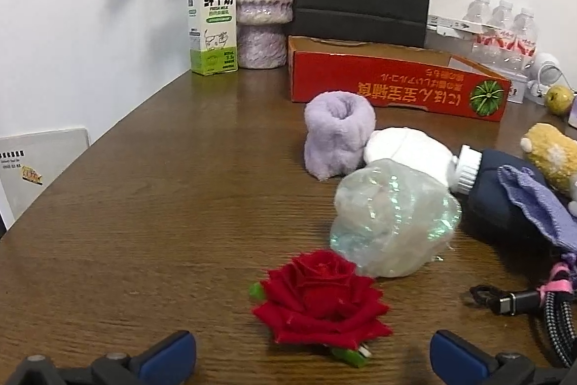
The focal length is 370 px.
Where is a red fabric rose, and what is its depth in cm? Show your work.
Pixel: (316, 300)
Endpoints: (265, 293), (383, 303)
Apparent span = √((383 − 265)² + (303 − 293)²) = 118 px
Actual span ≈ 5.1 cm
Distance from the camera = focal length × actual span ÷ apparent span = 370 × 5.1 ÷ 118 = 16.0 cm
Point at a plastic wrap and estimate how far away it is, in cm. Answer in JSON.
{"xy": [399, 217], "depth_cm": 17.6}
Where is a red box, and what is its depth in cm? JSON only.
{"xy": [390, 75], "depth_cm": 45.0}
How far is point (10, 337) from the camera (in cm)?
14.6
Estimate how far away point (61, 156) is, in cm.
86.2
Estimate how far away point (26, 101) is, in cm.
75.5
